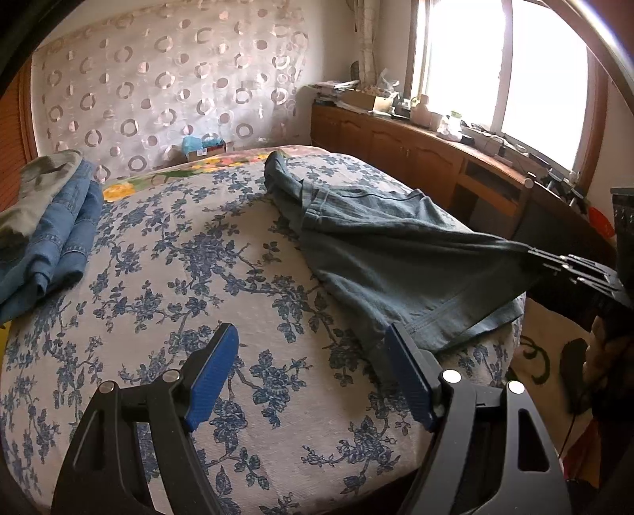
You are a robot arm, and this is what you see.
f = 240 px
Operator: Next: the bed at [198, 277] or the spot at pixel [332, 149], which is closer to the camera?
Robot: The bed at [198, 277]
Operator: Tell me which of the spot at pixel [283, 118] and the spot at pixel [197, 112] sits nearer to the lens.
Robot: The spot at pixel [197, 112]
Operator: farther from camera: the spot at pixel [320, 356] than the spot at pixel [347, 136]? Write 1 for yes and 0 for no.
Robot: 0
Operator: how far between the bed at [198, 277] and the spot at pixel [453, 131]
[m]
Robot: About 1.58 meters
Operator: Taking depth into account, what's the distance between the spot at pixel [332, 149] and the spot at pixel [283, 118] in m?
Robot: About 0.50 meters
Operator: Okay, how far behind the spot at pixel [412, 438] does the spot at pixel [453, 131] sit in m?
Robot: About 1.02 meters
Operator: What is the true 3D distance from the spot at pixel [347, 136] to the spot at pixel [320, 356] in m?
Robot: About 1.87 meters
Operator: What's the spatial distance between the spot at pixel [412, 438] and the spot at pixel [197, 112] in m?
Robot: About 2.06 meters
